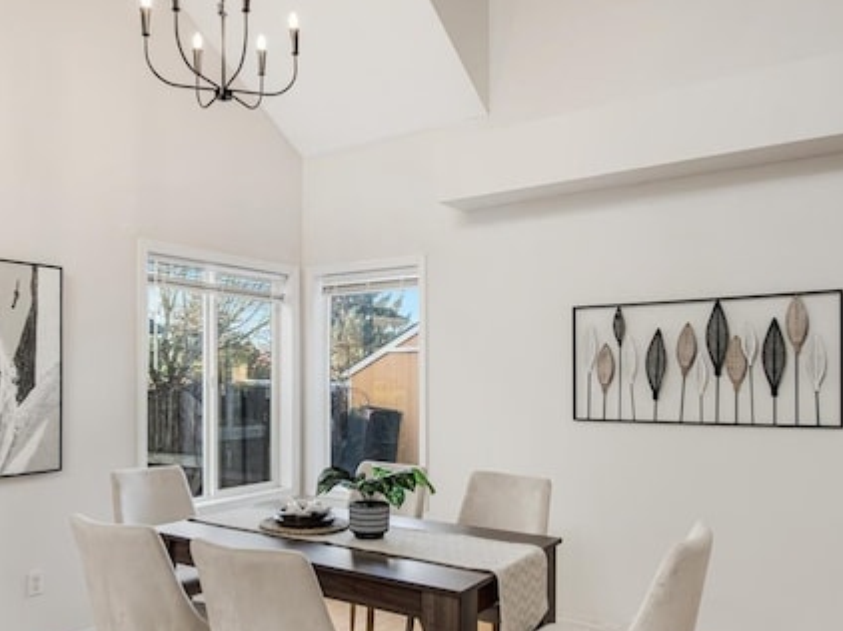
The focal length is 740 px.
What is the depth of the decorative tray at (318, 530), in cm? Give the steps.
Edges: (259, 527), (348, 525)
Real size ≈ 33.9 cm
Size in the image = √((348 − 259)² + (527 − 525)²) = 89 px
Distance = focal length × real size ÷ size in the image = 740 × 33.9 ÷ 89 = 281.9 cm
